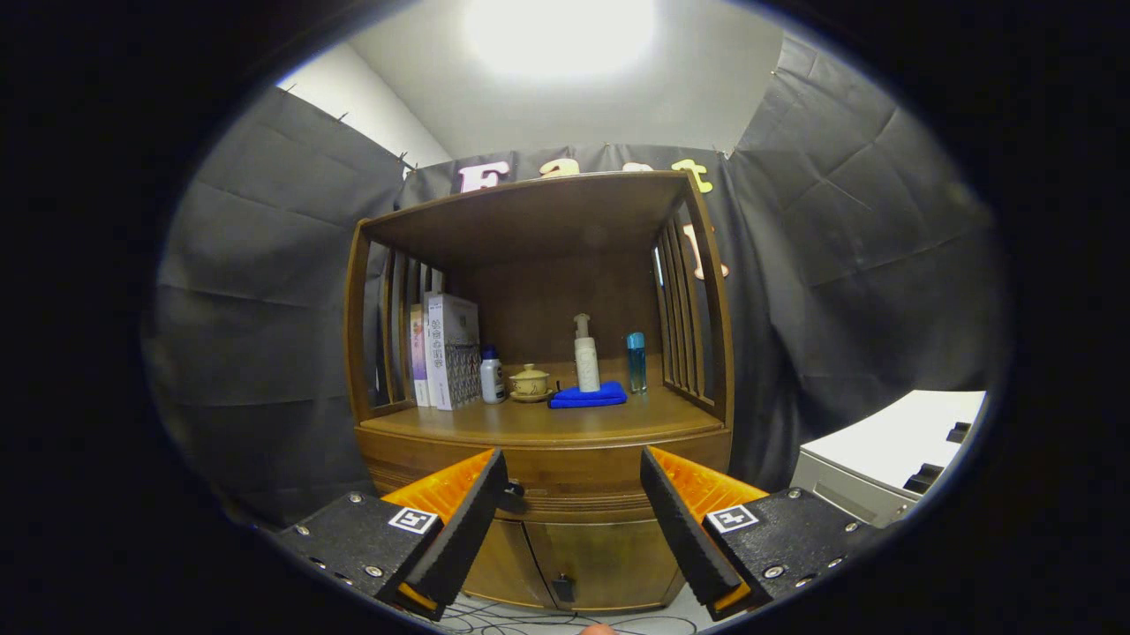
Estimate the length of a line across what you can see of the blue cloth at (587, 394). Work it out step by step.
Physical size ≈ 13.1 cm
Opposite edges: (552, 398), (624, 391)
Size in pixels = √((624 - 552)² + (398 - 391)²) = 72 px
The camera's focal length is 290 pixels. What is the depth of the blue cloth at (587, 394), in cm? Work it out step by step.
Depth = focal length · physical size / size in pixels = 290 · 13.1 / 72 = 52.8 cm
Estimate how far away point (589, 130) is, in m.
1.808
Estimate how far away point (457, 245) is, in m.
0.545
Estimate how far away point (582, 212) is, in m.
0.452
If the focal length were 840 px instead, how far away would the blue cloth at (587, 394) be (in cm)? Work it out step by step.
Depth = focal length · physical size / size in pixels = 840 · 13.1 / 72 = 152.8 cm
